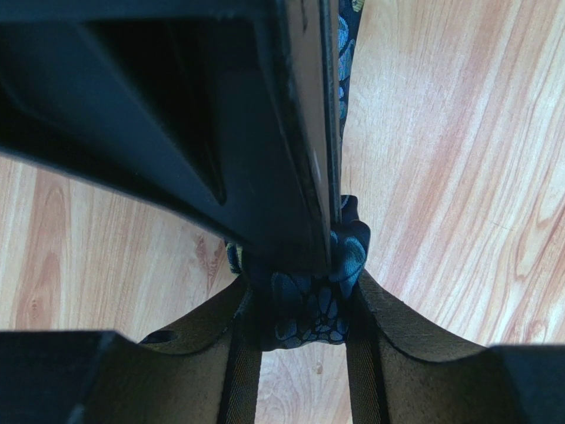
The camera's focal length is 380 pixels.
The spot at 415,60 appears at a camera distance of 14 cm.
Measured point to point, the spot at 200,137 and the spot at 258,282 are 6 cm apart.
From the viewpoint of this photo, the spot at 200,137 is 7 cm away.
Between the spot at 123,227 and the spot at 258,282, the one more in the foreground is the spot at 258,282.
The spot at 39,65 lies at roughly 6 cm from the camera.
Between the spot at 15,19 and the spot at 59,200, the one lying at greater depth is the spot at 59,200.
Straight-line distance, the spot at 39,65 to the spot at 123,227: 10 cm.
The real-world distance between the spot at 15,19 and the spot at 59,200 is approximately 12 cm.
